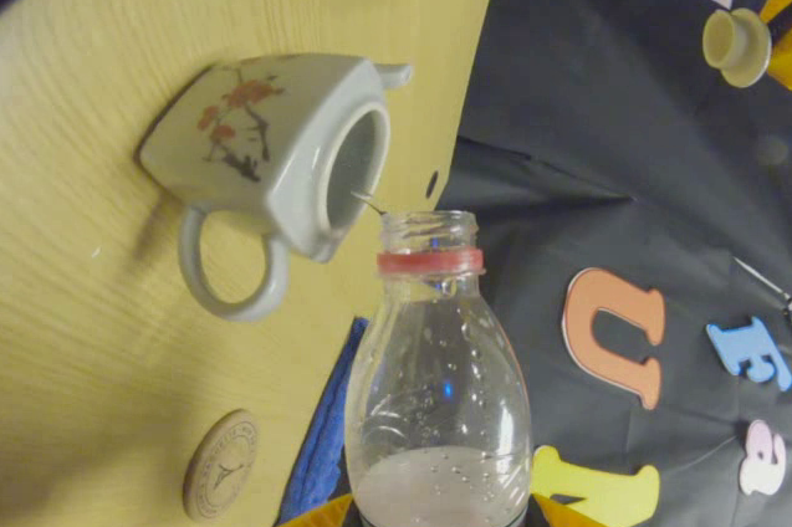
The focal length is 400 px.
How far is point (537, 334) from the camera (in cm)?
84.2
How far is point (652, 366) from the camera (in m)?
0.90
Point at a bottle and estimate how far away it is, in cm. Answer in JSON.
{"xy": [435, 393], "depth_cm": 10.4}
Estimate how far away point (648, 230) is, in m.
1.20
